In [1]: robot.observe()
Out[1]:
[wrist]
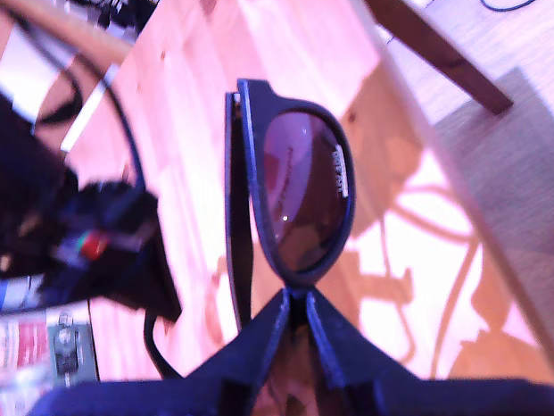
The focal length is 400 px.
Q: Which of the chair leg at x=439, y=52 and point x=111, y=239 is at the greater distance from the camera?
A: chair leg at x=439, y=52
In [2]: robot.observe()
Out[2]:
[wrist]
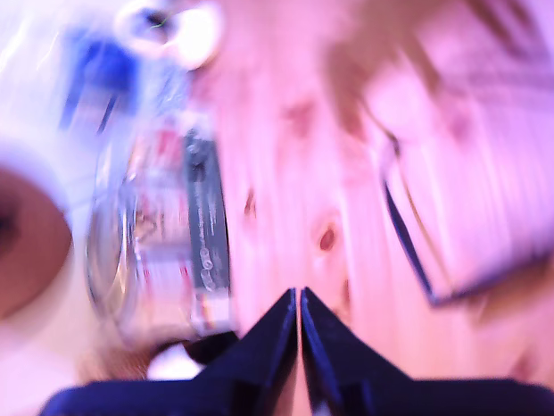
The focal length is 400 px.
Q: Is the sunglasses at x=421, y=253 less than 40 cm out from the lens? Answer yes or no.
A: Yes
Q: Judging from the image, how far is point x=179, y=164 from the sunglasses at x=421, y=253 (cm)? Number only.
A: 35.0
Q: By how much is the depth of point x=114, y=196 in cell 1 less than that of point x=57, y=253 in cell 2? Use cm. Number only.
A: 27.4
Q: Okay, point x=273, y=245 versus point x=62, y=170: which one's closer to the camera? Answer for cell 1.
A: point x=273, y=245
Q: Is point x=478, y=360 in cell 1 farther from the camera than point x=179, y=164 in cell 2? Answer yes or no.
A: No
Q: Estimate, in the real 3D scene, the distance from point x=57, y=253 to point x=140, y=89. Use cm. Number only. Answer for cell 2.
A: 29.5
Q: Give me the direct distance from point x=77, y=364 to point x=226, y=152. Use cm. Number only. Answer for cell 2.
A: 36.9
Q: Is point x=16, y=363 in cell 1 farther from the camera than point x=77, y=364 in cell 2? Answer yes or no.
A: No
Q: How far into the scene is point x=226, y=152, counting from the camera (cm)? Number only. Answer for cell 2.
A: 55.6
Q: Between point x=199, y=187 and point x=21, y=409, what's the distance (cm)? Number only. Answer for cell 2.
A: 37.8
